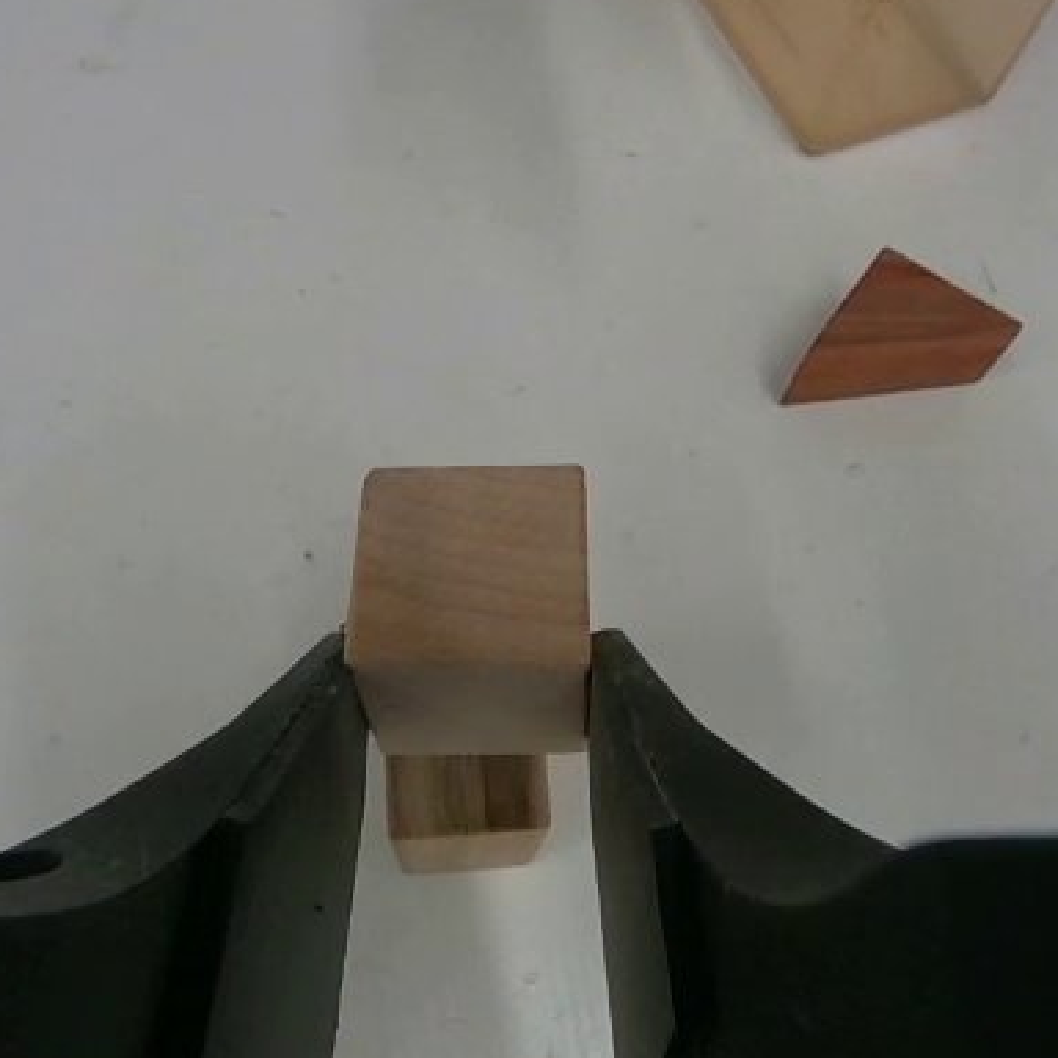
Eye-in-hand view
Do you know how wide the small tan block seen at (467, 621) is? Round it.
about 3 centimetres
